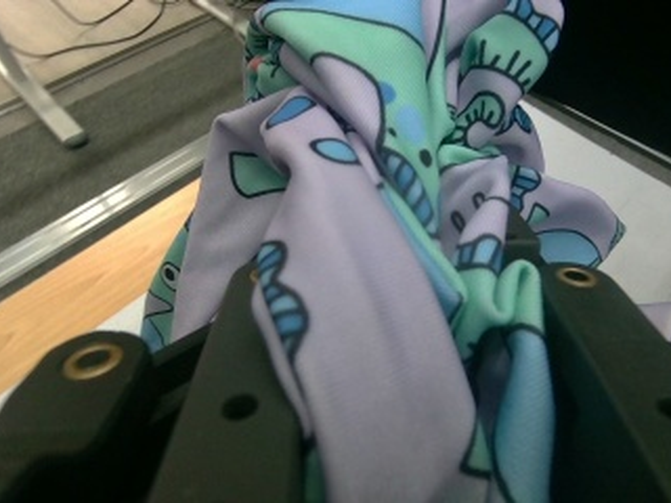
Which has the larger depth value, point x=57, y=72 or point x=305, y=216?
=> Point x=57, y=72.
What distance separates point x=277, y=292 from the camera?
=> 6.8 cm.
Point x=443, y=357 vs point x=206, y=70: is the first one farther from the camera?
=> No.
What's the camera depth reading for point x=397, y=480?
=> 6.0 cm.
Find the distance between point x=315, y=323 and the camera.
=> 6.4 cm.
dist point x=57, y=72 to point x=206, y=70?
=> 52.3 cm.
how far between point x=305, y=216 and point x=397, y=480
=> 4.0 cm.
